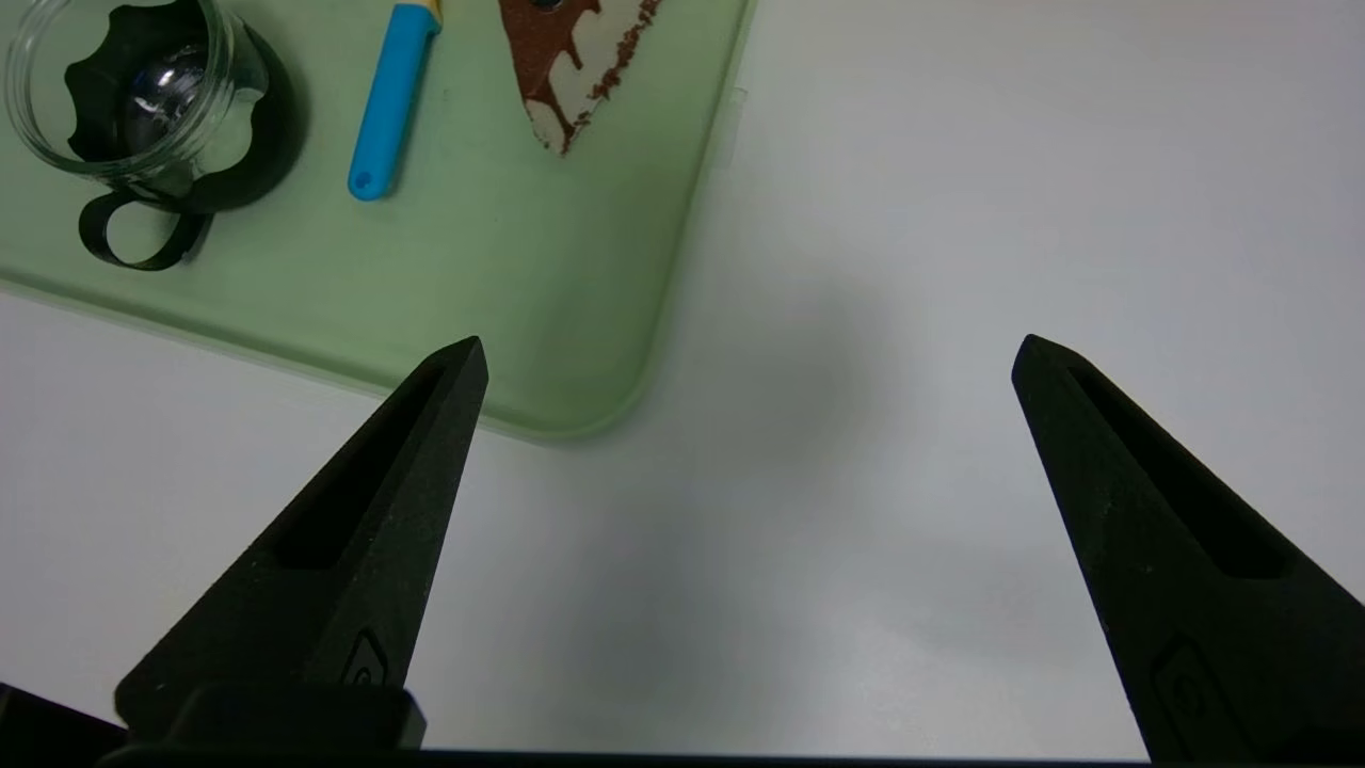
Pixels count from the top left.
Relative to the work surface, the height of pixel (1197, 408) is 0.0in.
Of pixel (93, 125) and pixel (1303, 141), pixel (93, 125) is higher.
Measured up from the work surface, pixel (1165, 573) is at 6.0in.
